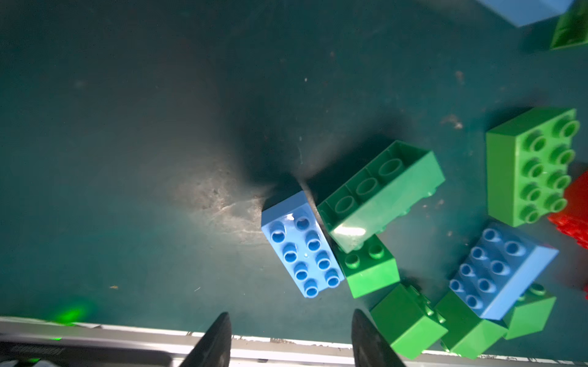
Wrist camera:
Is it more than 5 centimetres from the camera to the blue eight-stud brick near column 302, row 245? Yes
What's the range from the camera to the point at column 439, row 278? 17.8 centimetres
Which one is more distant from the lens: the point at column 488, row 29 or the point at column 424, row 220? The point at column 424, row 220
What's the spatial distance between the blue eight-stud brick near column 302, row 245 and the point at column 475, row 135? 12.8 centimetres
